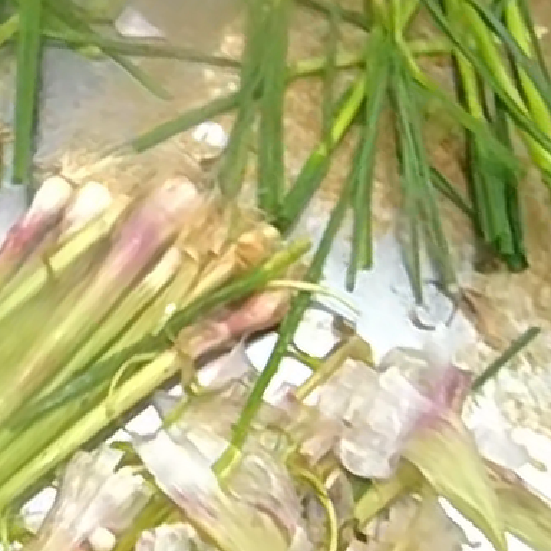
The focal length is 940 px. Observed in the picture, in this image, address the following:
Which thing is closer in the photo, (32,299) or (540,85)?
(32,299)

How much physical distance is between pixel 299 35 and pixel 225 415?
339mm

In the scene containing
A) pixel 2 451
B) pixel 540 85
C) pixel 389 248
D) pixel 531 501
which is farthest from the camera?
pixel 540 85

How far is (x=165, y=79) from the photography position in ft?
2.44

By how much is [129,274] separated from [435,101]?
0.987 feet

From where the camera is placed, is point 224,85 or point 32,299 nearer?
point 32,299

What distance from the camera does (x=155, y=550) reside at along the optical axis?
1.746ft

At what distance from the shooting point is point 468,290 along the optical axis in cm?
69.6

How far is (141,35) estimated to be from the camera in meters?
0.75

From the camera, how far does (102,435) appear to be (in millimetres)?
590

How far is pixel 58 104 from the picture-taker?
28.23 inches

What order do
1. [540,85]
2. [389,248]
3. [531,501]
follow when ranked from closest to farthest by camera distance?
[531,501] → [389,248] → [540,85]

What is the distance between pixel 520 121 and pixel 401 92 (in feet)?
0.30

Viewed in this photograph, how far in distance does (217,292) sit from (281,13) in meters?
0.26

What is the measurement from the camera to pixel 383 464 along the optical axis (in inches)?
23.48

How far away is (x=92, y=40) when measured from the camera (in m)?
0.74

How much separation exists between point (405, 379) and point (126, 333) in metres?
0.18

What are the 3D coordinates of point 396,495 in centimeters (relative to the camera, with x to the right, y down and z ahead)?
(7.5, 13.7, 59.8)

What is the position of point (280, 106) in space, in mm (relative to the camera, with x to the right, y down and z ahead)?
(4, -132, 733)

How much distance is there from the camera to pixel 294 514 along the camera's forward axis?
1.860 ft

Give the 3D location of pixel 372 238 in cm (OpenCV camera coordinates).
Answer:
(7.1, -2.7, 70.1)

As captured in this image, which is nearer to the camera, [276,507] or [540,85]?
[276,507]

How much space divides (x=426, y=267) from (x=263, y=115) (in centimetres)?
17.0
